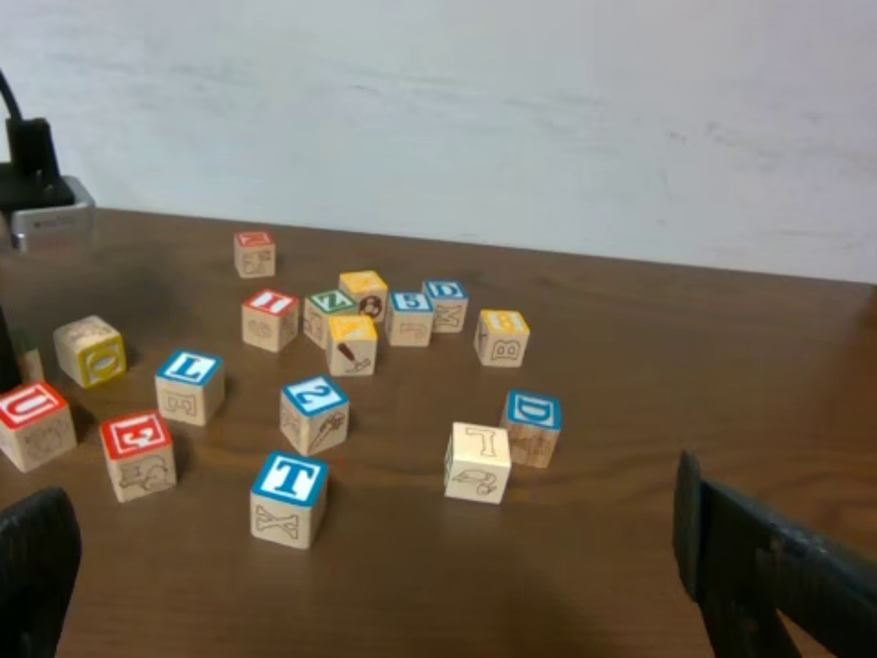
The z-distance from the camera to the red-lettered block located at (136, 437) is thirty centimetres.
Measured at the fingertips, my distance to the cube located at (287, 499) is nineteen centimetres.
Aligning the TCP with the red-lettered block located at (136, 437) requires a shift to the left.
